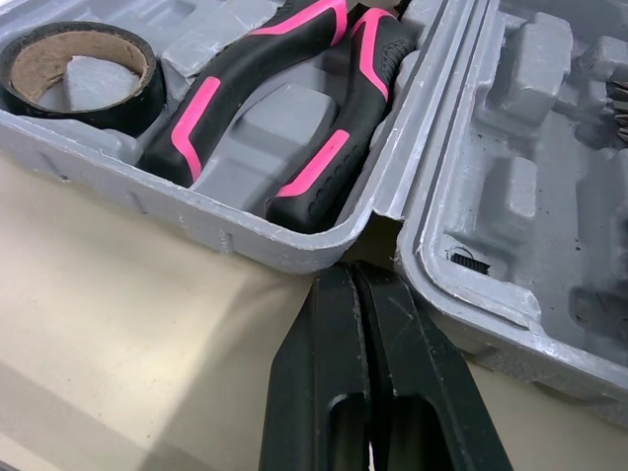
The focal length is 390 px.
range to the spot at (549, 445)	81 millimeters
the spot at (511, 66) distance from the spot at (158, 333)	141 millimeters
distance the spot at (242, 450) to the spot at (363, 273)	43 millimeters
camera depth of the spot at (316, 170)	91 millimeters
